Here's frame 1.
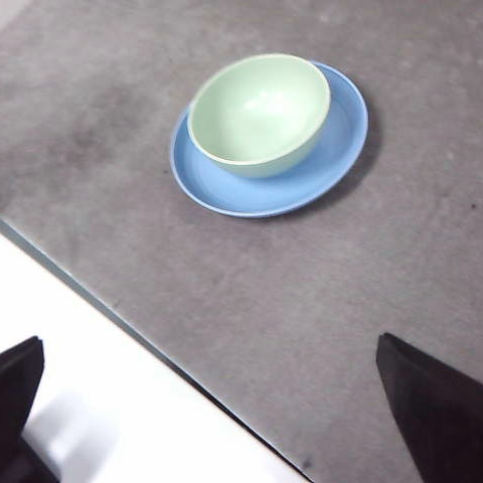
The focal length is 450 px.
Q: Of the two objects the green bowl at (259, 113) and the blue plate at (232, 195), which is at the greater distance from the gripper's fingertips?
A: green bowl
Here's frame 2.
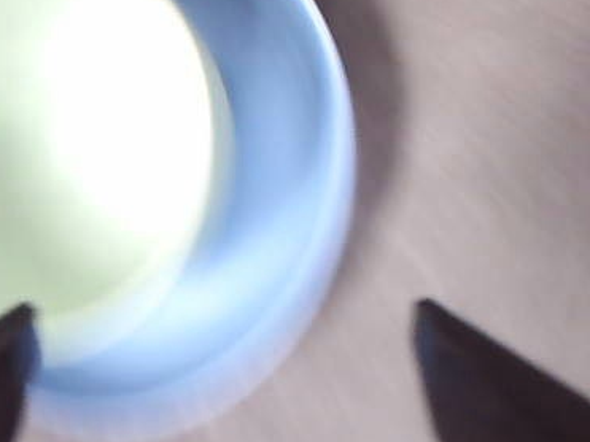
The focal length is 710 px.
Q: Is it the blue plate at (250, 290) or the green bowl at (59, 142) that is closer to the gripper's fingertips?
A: blue plate
